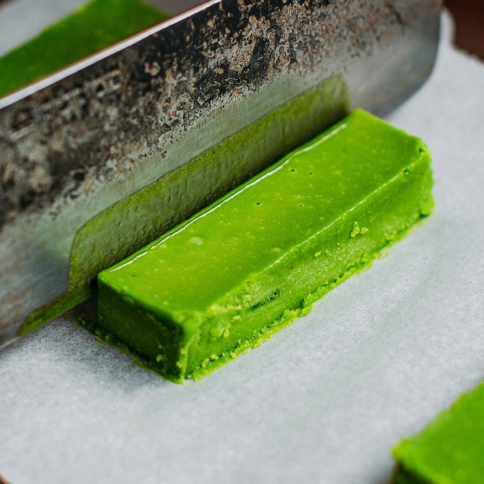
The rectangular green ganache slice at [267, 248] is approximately four centimetres in width.
